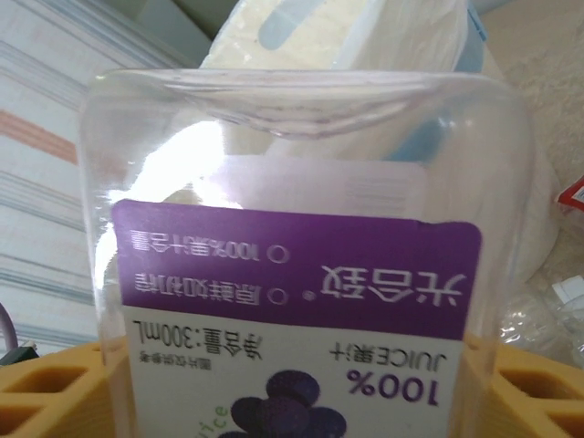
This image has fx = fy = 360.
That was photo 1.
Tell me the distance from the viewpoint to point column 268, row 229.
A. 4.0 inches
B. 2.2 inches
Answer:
B
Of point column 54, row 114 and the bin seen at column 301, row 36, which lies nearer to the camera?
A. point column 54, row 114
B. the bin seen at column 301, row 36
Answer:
B
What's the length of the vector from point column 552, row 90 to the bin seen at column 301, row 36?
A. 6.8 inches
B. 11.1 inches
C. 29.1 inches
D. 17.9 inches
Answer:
B
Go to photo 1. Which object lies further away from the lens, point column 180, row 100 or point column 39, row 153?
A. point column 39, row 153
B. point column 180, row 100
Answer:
A
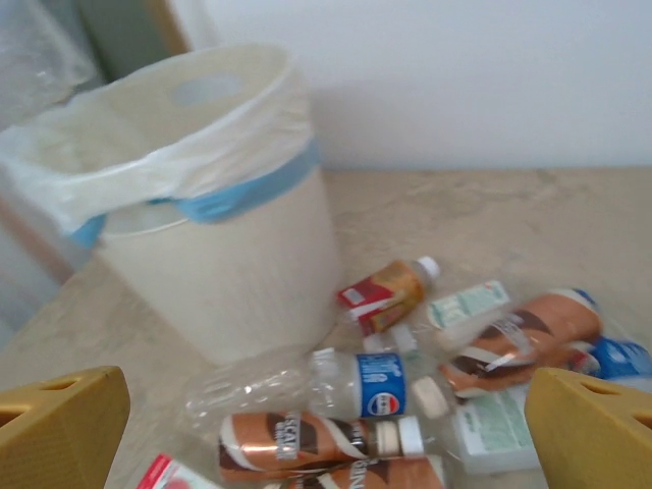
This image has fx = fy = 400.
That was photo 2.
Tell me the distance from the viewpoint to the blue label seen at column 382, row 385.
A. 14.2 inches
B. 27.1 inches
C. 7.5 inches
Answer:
A
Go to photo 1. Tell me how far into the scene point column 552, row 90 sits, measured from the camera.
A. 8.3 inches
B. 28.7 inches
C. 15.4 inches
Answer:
C
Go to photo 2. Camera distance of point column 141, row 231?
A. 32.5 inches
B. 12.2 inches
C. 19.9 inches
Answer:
B
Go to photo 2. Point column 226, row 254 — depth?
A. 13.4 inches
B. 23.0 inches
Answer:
A
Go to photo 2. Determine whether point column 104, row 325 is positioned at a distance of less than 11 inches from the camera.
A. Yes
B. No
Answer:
B
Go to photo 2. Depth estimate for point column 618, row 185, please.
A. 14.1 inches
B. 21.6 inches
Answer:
B
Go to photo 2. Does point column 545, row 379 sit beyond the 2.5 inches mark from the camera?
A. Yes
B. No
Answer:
A
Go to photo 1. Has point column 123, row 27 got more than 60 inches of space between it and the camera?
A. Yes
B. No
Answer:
B
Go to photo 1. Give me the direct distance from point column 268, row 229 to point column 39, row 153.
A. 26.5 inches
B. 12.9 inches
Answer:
A
